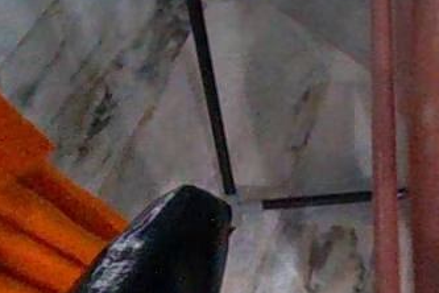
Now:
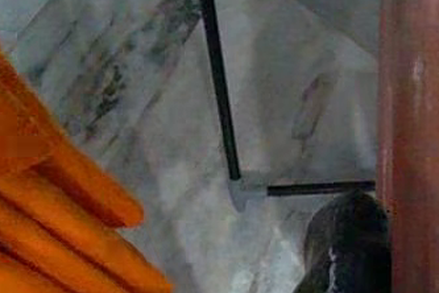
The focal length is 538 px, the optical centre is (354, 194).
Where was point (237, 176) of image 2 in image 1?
[233, 190]
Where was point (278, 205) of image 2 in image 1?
[275, 218]
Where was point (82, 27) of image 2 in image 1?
[70, 46]
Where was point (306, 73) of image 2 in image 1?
[297, 85]
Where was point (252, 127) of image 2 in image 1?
[245, 141]
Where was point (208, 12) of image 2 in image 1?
[198, 27]
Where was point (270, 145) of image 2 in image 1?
[264, 159]
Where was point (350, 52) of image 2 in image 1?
[339, 63]
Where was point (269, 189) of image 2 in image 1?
[265, 202]
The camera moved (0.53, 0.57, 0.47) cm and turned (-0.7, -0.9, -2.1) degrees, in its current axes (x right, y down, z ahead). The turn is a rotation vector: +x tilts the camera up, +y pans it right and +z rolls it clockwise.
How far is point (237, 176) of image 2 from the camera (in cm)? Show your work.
Match in image 1: (233, 190)
Lens distortion: small
With the camera's turn undone = (233, 190) rotated by (0.7, 0.9, 2.1) degrees = (242, 179)
Disparity in x = 242 - 237 = 5 px, too small to triangulate
Estimated depth ~ 79.8 cm
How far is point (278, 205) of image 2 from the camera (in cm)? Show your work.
Match in image 1: (275, 218)
Lens distortion: small
With the camera's turn undone = (275, 218) rotated by (0.7, 0.9, 2.1) degrees = (283, 209)
Disparity in x = 283 - 278 = 5 px, too small to triangulate
Estimated depth ~ 85.4 cm
